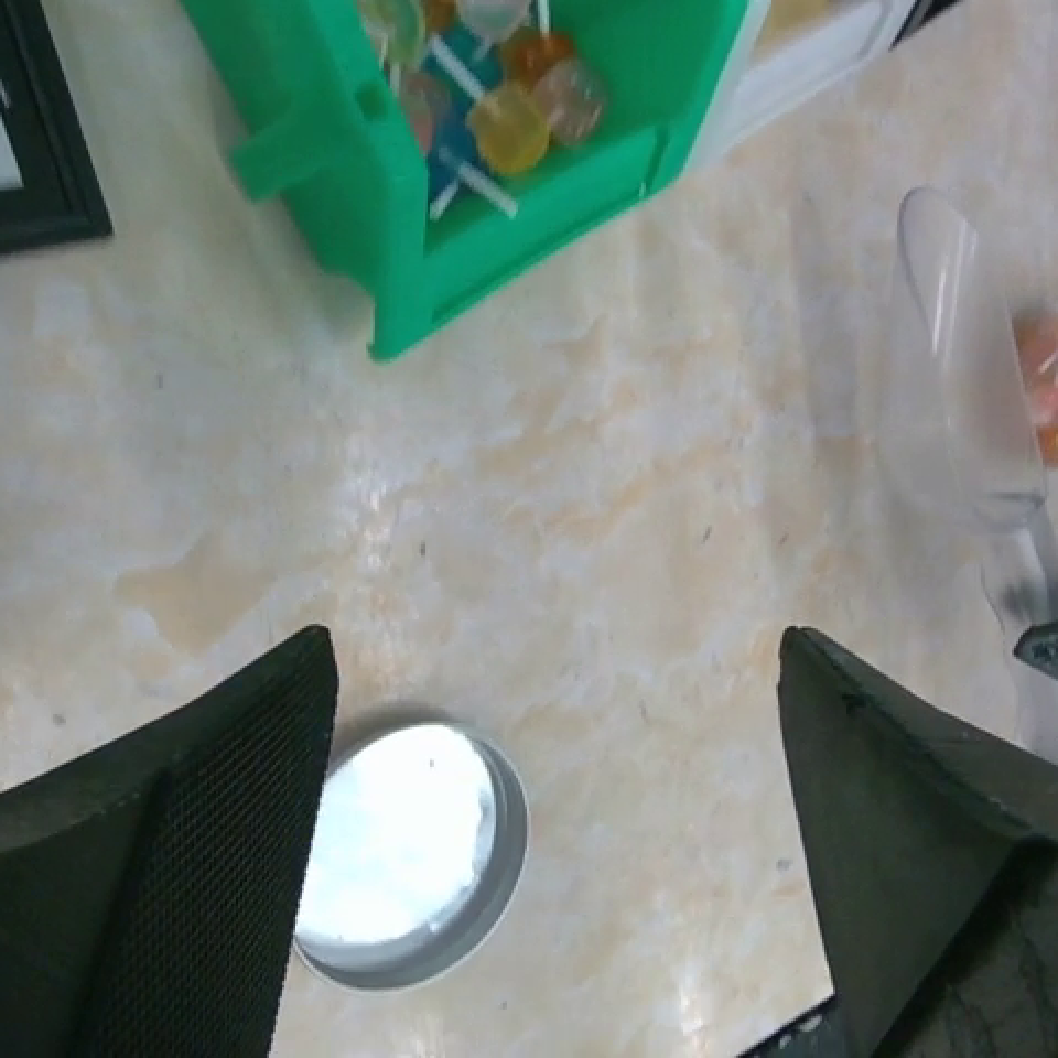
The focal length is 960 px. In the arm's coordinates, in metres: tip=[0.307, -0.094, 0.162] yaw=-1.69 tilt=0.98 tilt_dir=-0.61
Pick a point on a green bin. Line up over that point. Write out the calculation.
Green bin: at (325, 155)
Where the gripper would land: (261, 577)
Error right in the picture ≈ -0.006 m (measured in the arm's xy plane; from this camera angle, the point appears right of the landing spot)
Error up in the picture ≈ 0.099 m
Picture right, in the arm's axes = (cos(yaw), sin(yaw)) = (cos(-1.69), sin(-1.69)) = (-0.119, -0.993)
Picture up, in the arm's axes = (-sin(yaw), cos(yaw)) = (0.993, -0.119)
Move = error right × picture right + error up × picture up = -0.006 × (-0.119, -0.993) + 0.099 × (0.993, -0.119) = (0.099, -0.006) m
Goal = tip + move = (0.307, -0.094) + (0.099, -0.006) = (0.406, -0.100) m
Length of the move = √(0.099² + (-0.006)²) = 0.099 m
Lined up before the move (within 0.02 m)? 0.099 ≥ 0.02, so no
